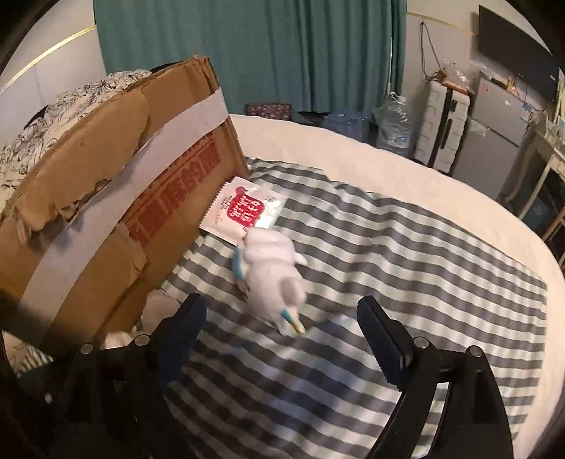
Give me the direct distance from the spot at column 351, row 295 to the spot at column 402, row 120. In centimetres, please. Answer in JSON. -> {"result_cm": 144.0}
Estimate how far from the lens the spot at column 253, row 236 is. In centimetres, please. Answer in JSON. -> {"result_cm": 15.6}
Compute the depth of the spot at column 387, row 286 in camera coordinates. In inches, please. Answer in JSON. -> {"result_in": 6.1}
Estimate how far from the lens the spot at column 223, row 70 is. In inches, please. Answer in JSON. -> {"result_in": 42.8}
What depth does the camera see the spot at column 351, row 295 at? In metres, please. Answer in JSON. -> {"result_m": 0.155}
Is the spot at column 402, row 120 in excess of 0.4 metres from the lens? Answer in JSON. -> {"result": true}
